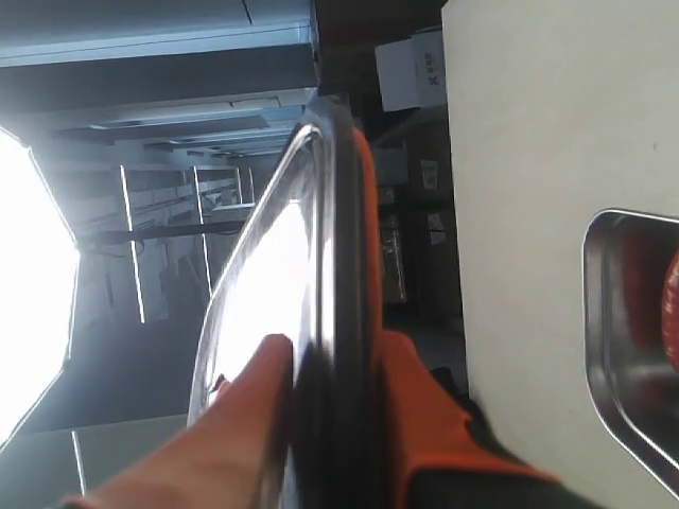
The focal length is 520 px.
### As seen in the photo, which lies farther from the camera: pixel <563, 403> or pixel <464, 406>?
Pixel <464, 406>.

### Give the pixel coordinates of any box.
<616, 318>

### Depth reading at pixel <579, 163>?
460 mm.

